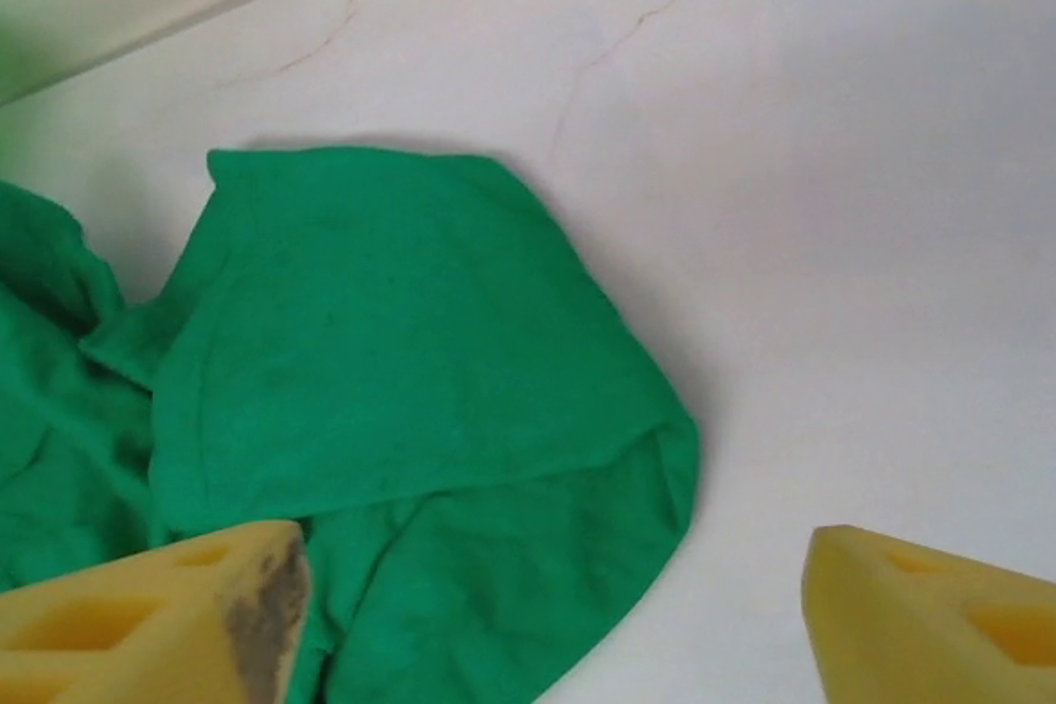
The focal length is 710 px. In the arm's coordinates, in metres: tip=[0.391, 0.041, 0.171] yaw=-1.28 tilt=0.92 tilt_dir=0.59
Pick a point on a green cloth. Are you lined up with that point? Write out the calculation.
Green cloth: at (379, 358)
Spot straight below the gripper: (730, 582)
Offset right in the picture ~ -0.131 m
Offset up in the picture ~ 0.085 m
Picture right, in the arm's axes = (cos(yaw), sin(yaw)) = (cos(-1.28), sin(-1.28)) = (0.287, -0.958)
Picture up, in the arm's axes = (-sin(yaw), cos(yaw)) = (0.958, 0.287)
Move = offset right * picture right + offset up * picture up = -0.131 * (0.287, -0.958) + 0.085 * (0.958, 0.287) = (0.044, 0.150) m
New position = tip + move = (0.391, 0.041) + (0.044, 0.150) = (0.435, 0.191) m
Length of the move = sqrt(0.044**2 + 0.150**2) = 0.156 m
Lined up (within 0.02 m)? 0.156 >= 0.02, so no
